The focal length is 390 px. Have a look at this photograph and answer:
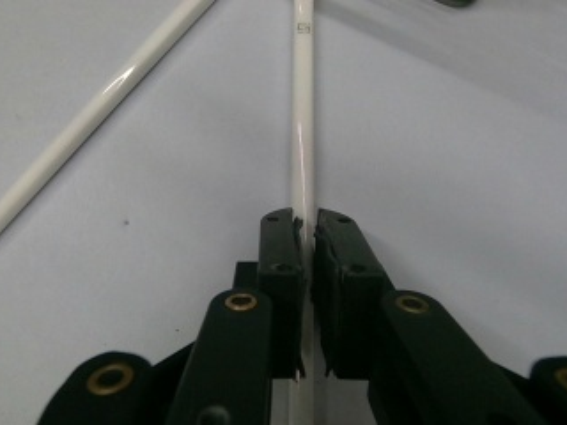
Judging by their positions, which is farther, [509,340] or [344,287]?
[509,340]

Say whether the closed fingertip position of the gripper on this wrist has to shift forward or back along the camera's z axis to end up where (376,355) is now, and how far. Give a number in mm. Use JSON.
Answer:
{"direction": "back", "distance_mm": 41}

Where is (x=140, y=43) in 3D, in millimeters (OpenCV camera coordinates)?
(-50, -59, 131)

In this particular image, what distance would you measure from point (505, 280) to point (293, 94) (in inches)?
3.44

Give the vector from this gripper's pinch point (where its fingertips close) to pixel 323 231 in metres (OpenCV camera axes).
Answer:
(0.006, -0.002, -0.024)

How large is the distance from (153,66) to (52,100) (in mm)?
34

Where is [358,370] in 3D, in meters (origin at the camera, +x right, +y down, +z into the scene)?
(0.014, 0.031, 0.075)

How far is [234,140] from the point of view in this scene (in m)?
0.120

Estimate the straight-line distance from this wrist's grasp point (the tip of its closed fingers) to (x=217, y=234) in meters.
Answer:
0.023

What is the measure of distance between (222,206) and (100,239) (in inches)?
1.40

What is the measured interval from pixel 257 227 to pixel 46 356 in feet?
0.206

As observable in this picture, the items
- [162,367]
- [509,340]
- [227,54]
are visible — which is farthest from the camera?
[227,54]

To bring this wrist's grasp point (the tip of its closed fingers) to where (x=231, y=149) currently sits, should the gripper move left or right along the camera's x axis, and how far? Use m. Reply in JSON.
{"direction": "left", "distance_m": 0.020}

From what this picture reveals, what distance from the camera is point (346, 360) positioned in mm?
75

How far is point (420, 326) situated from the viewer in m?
0.064

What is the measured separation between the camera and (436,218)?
12.1cm

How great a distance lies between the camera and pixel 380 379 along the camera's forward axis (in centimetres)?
6.9

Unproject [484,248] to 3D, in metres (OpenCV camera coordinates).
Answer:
(0.060, 0.011, 0.119)

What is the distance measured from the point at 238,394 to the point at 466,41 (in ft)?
0.504

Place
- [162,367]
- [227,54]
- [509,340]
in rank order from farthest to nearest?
[227,54], [509,340], [162,367]

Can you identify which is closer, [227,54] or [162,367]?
[162,367]

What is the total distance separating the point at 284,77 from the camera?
130 mm

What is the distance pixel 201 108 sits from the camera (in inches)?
4.83

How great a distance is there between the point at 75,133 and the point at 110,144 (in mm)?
12

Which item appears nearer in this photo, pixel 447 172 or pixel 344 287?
pixel 344 287

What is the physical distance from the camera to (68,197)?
109mm

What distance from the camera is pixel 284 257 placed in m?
0.078
